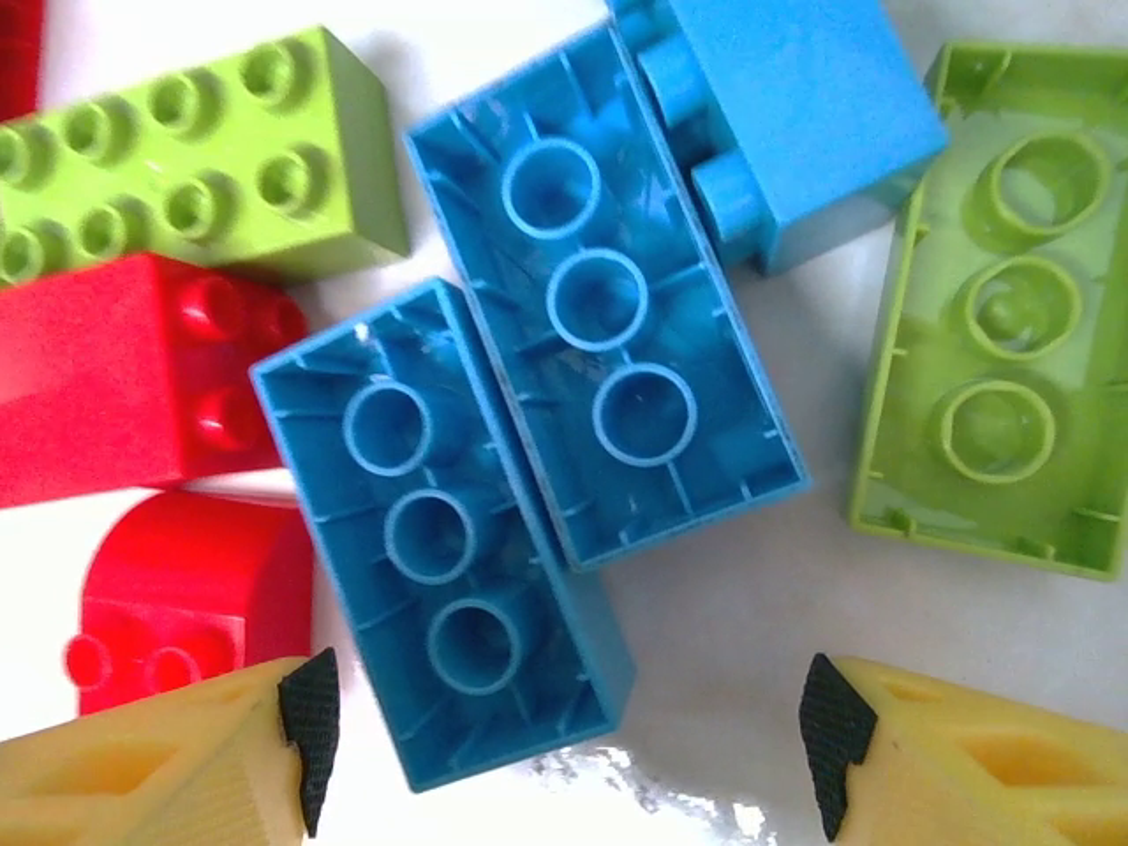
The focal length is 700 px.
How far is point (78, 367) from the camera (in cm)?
9.6
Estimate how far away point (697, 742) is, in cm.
10.9
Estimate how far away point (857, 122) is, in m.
0.07
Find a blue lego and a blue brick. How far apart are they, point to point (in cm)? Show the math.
Blue lego: at (490, 647), depth ≈ 10.5 cm
Blue brick: at (804, 127), depth ≈ 7.5 cm
Offset across the image ≈ 7.6 cm
Depth offset = 10.5 − 7.5 = 3.0 cm
Straight-line distance = √(offset across the image² + depth offset²) = √(7.6² + 3.0²) = 8.2 cm
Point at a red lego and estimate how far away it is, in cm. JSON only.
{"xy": [198, 591], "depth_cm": 10.8}
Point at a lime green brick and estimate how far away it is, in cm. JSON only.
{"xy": [249, 159], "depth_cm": 10.3}
